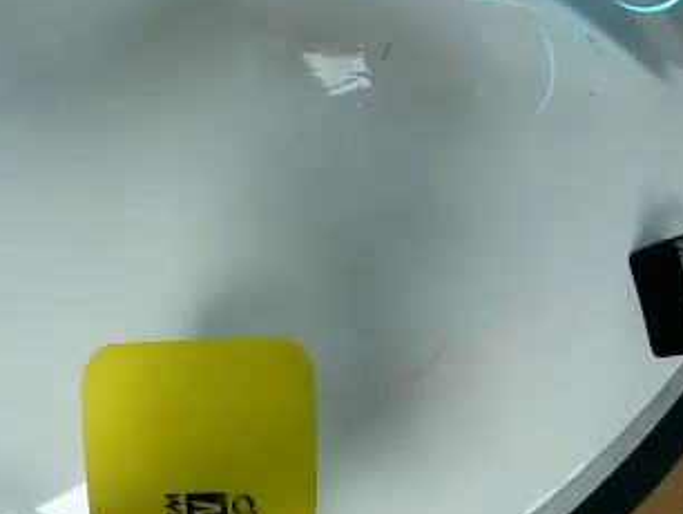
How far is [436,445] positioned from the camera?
202mm

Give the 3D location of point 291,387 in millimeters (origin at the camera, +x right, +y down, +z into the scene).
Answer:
(-10, 26, 90)

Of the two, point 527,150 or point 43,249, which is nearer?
point 43,249

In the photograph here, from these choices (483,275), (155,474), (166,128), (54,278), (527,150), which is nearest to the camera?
(155,474)

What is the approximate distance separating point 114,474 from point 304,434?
39 mm

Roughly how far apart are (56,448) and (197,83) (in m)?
0.18

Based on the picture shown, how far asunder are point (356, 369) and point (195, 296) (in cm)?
7.5

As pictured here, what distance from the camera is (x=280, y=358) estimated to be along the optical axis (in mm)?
91

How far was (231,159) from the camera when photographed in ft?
0.69

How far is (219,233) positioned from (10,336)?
10.0 cm

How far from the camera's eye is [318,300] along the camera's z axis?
202 millimetres

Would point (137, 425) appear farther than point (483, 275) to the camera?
No

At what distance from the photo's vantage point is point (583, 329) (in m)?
0.25

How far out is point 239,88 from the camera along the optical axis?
22.3 cm

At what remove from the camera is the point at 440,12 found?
29.2cm

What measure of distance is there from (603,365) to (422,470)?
141mm

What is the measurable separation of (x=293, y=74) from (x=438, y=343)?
0.493ft

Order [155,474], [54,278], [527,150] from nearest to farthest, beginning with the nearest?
[155,474] < [54,278] < [527,150]

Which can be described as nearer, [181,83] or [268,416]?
[268,416]

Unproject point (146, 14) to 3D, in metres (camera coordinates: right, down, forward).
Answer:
(-0.094, -0.142, 0.224)

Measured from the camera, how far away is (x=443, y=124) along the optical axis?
256 millimetres

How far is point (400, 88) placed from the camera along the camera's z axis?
25.4 centimetres

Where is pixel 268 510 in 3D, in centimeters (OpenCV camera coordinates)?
(-1.3, 4.9, 8.2)
